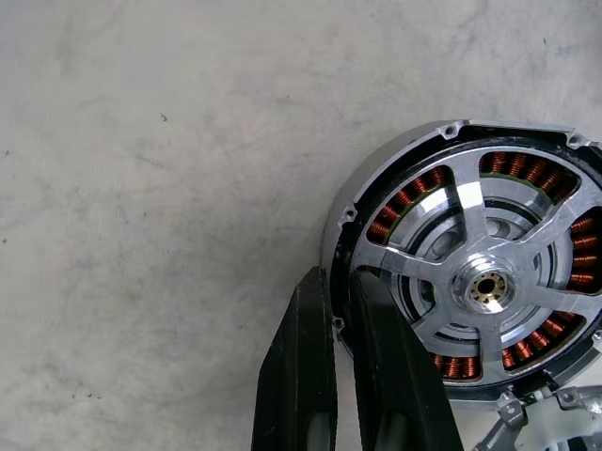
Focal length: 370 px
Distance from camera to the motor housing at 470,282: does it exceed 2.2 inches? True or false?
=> True
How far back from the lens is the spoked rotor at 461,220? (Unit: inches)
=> 3.7 inches
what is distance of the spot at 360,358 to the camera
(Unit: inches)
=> 2.9 inches
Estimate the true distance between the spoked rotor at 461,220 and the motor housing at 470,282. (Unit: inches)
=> 0.7 inches
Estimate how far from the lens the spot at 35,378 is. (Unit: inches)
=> 4.4 inches
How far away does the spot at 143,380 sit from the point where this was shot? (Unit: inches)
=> 4.6 inches
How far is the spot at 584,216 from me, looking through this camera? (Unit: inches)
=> 4.2 inches
